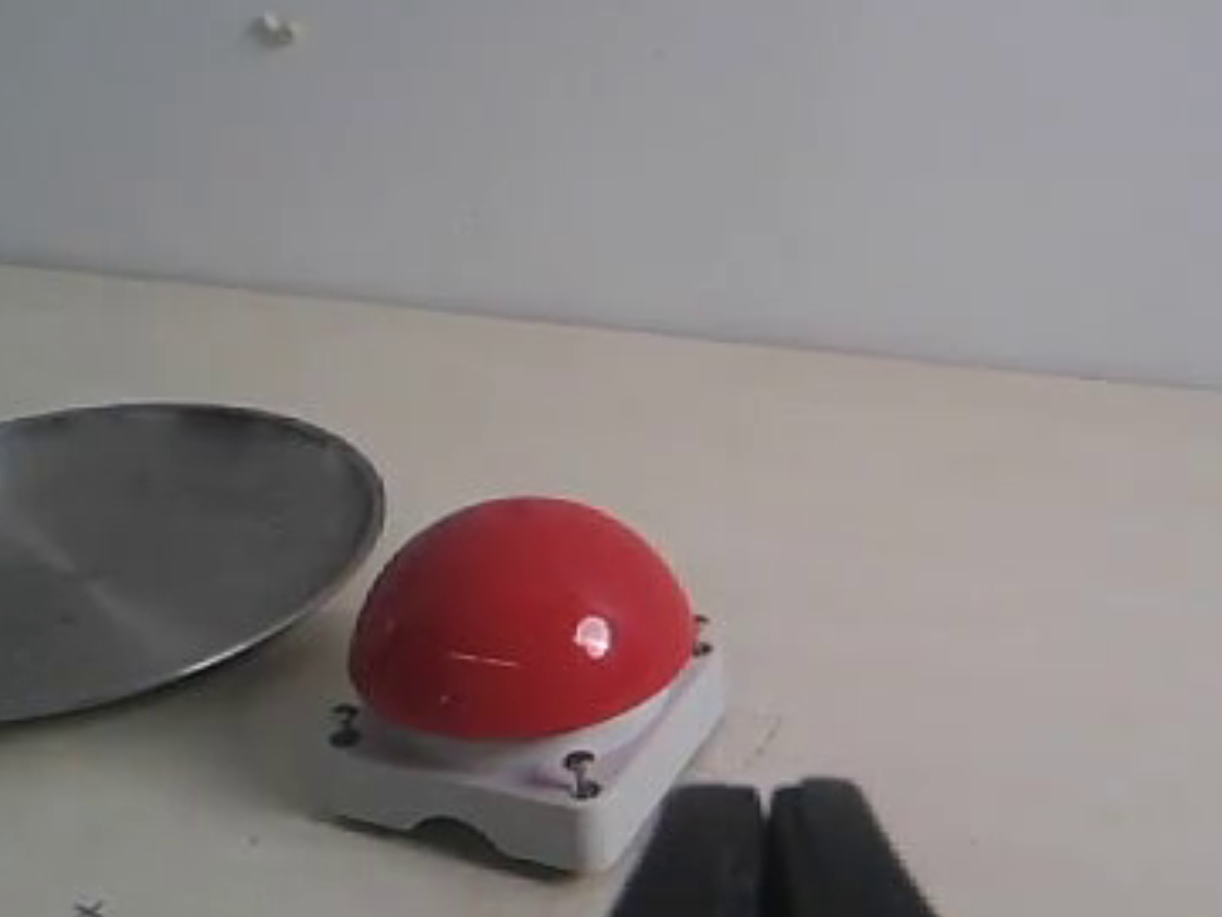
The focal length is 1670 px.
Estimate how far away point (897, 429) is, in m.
0.650
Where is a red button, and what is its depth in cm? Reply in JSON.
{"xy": [524, 616], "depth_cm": 40.9}
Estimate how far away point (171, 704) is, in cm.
48.9
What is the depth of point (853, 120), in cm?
67.2
